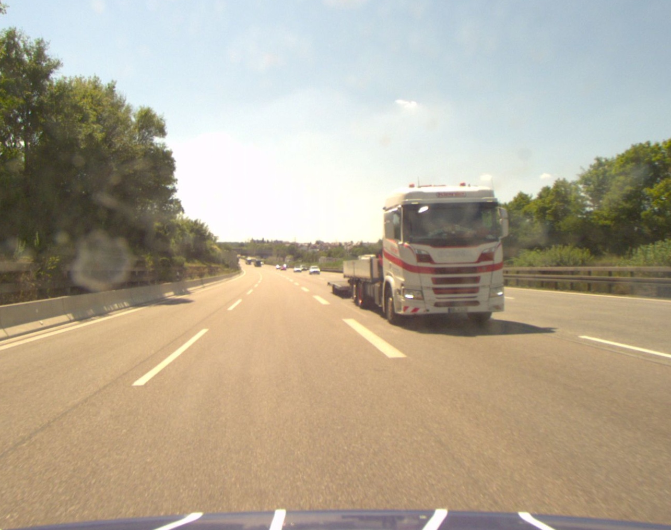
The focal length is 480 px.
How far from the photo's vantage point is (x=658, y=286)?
18766 mm

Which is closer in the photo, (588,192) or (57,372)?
(57,372)

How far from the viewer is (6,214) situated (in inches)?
617

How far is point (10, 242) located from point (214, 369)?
12.3m

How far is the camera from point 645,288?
19.3 meters

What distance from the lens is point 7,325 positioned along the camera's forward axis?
36.1ft

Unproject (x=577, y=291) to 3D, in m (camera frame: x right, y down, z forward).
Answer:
(11.28, 1.29, 24.29)

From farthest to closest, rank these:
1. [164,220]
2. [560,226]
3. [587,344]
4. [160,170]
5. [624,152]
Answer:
[560,226], [624,152], [164,220], [160,170], [587,344]

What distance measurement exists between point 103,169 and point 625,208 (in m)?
53.6

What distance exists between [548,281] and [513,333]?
52.7ft

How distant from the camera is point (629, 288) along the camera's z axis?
2098cm

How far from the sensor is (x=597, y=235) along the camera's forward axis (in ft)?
209

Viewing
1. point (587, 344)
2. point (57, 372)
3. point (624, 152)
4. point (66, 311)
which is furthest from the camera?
point (624, 152)

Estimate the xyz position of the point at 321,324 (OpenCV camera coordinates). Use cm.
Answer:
(-54, 173, 1372)

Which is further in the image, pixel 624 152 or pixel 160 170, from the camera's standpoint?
pixel 624 152

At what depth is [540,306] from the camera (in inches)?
685

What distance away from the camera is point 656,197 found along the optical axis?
51143mm

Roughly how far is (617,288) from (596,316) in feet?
31.1

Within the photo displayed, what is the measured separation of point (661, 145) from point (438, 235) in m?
52.9

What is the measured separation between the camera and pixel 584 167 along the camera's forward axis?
66842mm

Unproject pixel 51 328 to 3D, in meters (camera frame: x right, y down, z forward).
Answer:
(-8.33, 1.84, 12.86)

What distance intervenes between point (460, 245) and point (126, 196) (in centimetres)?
2051

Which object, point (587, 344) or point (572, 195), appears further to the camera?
point (572, 195)
